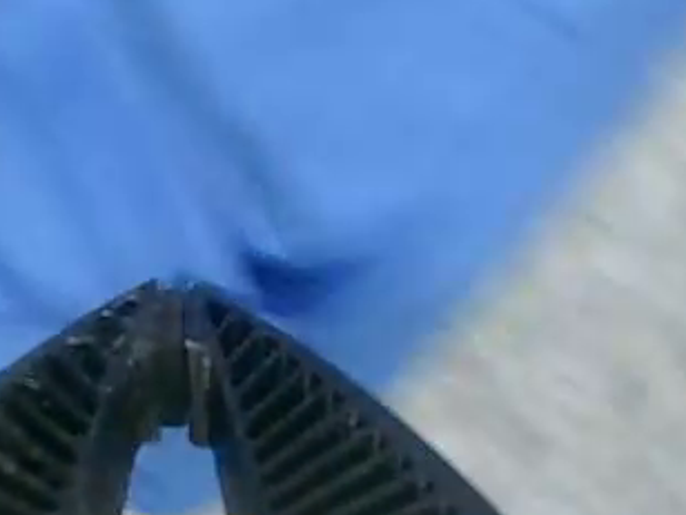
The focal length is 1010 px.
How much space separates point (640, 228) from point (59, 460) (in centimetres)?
11.3

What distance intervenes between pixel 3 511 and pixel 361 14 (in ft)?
0.32

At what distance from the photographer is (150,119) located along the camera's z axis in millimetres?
154

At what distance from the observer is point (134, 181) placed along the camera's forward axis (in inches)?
6.15

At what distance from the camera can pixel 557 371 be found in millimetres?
184

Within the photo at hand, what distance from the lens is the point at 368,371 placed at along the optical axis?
0.584 ft

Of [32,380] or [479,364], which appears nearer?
[32,380]

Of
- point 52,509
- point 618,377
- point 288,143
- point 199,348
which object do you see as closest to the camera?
point 52,509

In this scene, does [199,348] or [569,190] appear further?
[569,190]

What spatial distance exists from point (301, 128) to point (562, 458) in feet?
0.25

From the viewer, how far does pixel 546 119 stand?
169 mm

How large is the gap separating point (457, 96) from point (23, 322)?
0.259ft

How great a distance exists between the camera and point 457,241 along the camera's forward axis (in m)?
0.17

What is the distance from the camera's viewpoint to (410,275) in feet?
0.57

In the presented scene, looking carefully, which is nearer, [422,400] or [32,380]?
[32,380]

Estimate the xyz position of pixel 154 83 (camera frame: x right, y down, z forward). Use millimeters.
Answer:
(-29, -27, 152)

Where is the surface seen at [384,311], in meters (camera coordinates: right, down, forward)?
(0.007, 0.009, 0.175)

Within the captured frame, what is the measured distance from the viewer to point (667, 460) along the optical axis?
0.635 ft

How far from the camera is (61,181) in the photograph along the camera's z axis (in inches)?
6.08

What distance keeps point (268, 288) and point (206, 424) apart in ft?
0.15

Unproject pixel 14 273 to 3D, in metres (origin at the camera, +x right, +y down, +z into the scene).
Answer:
(-0.052, 0.003, 0.157)

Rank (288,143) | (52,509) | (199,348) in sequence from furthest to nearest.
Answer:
(288,143), (199,348), (52,509)
